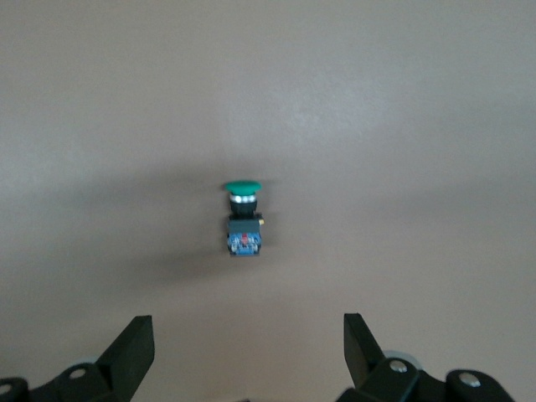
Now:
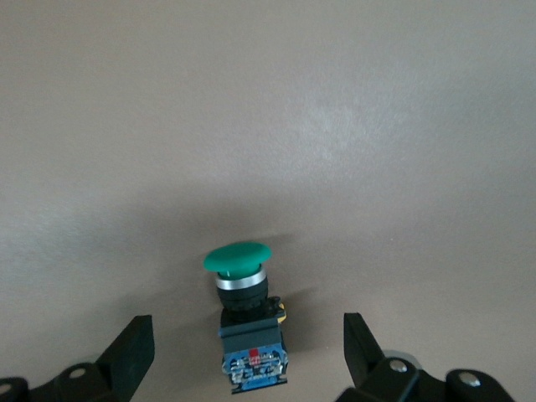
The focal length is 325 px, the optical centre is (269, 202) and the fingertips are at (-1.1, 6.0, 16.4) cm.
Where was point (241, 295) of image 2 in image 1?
[243, 205]
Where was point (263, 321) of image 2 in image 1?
[251, 220]
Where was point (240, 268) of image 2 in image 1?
[244, 191]
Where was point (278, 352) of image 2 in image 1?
[256, 237]
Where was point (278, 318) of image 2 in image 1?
[259, 221]
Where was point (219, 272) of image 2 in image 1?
[232, 192]
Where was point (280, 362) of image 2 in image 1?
[257, 243]
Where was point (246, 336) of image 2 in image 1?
[241, 226]
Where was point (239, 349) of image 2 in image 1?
[237, 232]
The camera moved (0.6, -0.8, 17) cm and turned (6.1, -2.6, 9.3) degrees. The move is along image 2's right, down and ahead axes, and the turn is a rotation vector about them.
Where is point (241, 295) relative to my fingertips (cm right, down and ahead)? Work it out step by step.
In image 1: (243, 205)
Lens distortion: small
Corrected for the turn = (243, 205) rotated by (-6.1, 2.6, -9.3) degrees = (261, 243)
Disparity in y = 243 - 295 = -52 px
Pixels from centre = 243 - 202 = 41 px
Depth = (focal length * move down - pixels from centre * move ahead) / disparity = (325 * (-0.8) - 41 * 17) / (-52) = (-260 - 697) / (-52) = -957 / (-52) = 18.4 cm
Right of the camera = (x - centre x) * depth / focal length = (241 - 269) * 18.4 / 325 = -1.6 cm
Down from the camera = (y - centre y) * depth / focal length = (295 - 202) * 18.4 / 325 = 5.3 cm
From the fingertips = (right, down, depth) - fingertips = (-1.6, 5.3, 18.4) - (-1.1, 6.0, 16.4) = (-0.5, -0.7, 2.0) cm
Between the fingers? no
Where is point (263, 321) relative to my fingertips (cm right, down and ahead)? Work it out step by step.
In image 1: (251, 220)
Lens distortion: small
Corrected for the turn = (251, 220) rotated by (-6.1, 2.6, -9.3) degrees = (272, 256)
Disparity in y = 256 - 321 = -65 px
Pixels from centre = 256 - 202 = 54 px
Depth = (focal length * move down - pixels from centre * move ahead) / disparity = (325 * (-0.8) - 54 * 17) / (-65) = (-260 - 918) / (-65) = -1178 / (-65) = 18.1 cm
Right of the camera = (x - centre x) * depth / focal length = (263 - 269) * 18.1 / 325 = -0.3 cm
Down from the camera = (y - centre y) * depth / focal length = (321 - 202) * 18.1 / 325 = 6.6 cm
From the fingertips = (right, down, depth) - fingertips = (-0.3, 6.6, 18.1) - (-1.1, 6.0, 16.4) = (0.8, 0.6, 1.7) cm
Between the fingers? no
